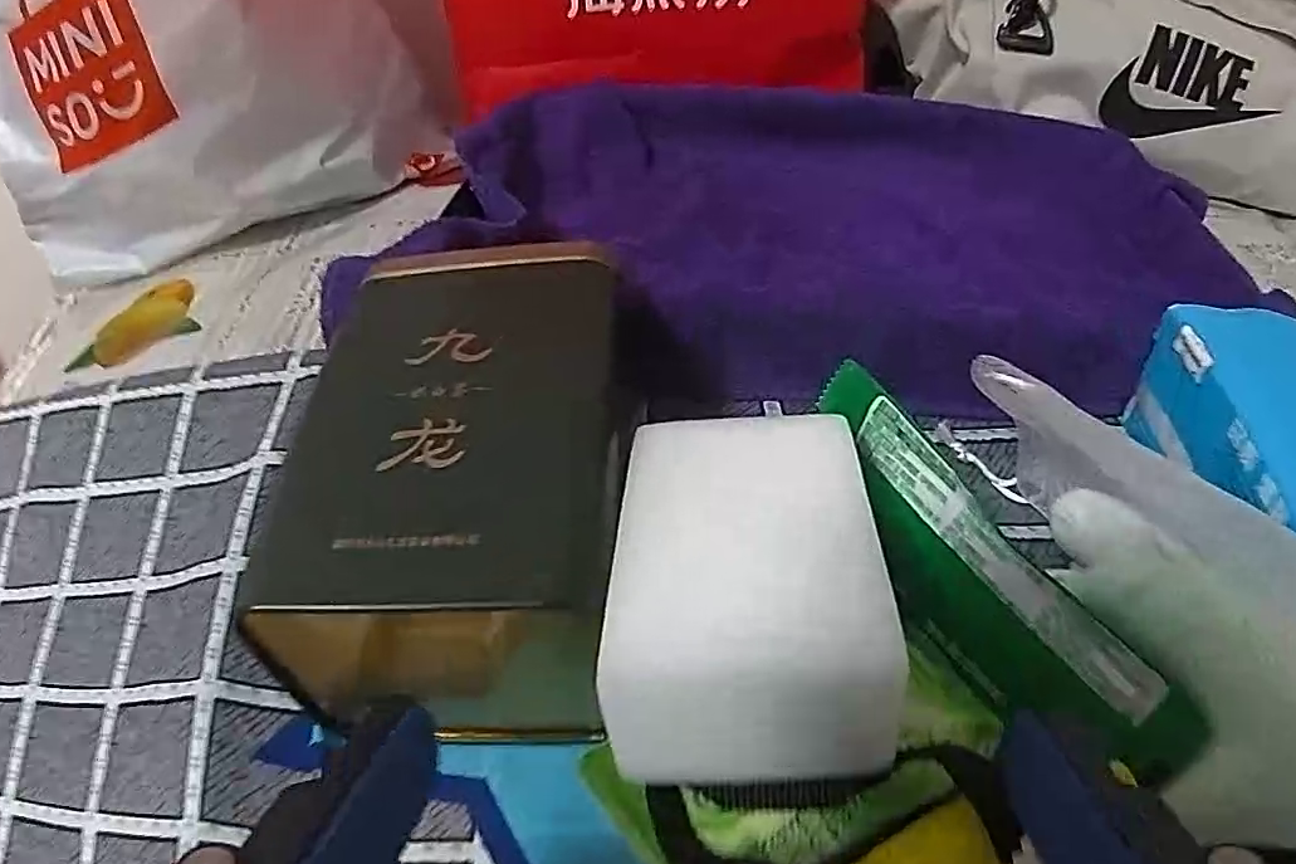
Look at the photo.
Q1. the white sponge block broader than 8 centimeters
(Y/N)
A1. N

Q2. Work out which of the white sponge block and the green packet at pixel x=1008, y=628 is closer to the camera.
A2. The white sponge block

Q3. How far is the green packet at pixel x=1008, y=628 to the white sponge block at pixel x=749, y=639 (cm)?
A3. ~6.8 centimeters

